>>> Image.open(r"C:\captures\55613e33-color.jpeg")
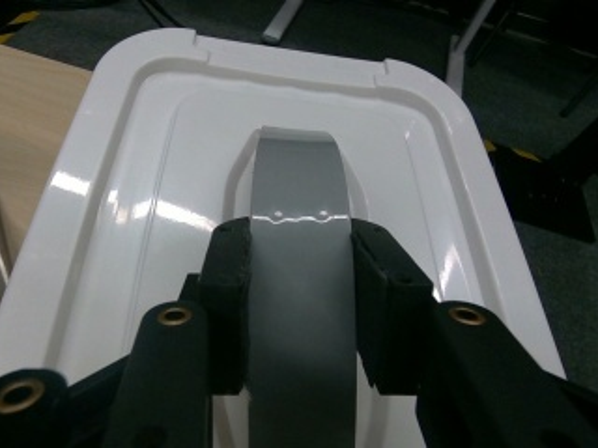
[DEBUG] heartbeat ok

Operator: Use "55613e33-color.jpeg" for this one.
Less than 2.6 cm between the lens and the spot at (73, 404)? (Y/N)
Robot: N
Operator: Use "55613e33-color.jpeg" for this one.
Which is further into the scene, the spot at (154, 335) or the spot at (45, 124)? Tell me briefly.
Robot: Farther: the spot at (45, 124)
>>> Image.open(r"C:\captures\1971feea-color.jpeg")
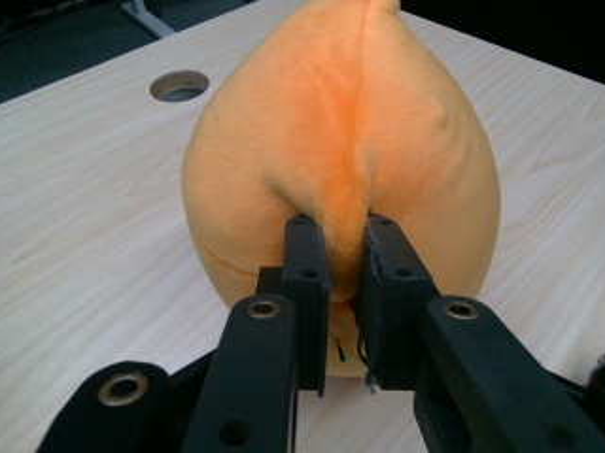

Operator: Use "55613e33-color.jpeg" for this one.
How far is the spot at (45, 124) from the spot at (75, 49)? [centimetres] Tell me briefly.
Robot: About 127.8 cm apart.
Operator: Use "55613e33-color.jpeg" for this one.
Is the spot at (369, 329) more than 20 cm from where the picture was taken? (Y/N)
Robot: N
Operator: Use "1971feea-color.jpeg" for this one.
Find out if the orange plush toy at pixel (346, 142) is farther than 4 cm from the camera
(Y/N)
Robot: Y
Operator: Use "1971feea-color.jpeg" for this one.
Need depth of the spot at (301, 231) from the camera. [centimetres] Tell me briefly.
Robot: It's roughly 9.5 cm from the lens.
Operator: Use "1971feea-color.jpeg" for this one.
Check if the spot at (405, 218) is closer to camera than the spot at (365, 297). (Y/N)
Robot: N
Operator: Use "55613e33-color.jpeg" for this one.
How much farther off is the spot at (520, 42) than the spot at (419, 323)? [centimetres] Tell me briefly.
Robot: Depth difference is 202.4 cm.
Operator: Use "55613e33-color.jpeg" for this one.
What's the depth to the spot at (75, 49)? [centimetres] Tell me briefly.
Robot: The camera is 137.4 cm from the spot at (75, 49).
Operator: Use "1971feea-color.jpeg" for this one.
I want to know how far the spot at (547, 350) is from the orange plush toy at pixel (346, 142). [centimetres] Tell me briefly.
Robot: Around 16.3 cm, point to point.
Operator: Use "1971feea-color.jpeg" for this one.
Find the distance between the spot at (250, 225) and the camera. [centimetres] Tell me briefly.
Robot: Depth: 11.0 cm.
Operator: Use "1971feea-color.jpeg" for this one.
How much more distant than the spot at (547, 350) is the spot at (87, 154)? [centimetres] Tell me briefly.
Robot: Something like 9.8 cm.
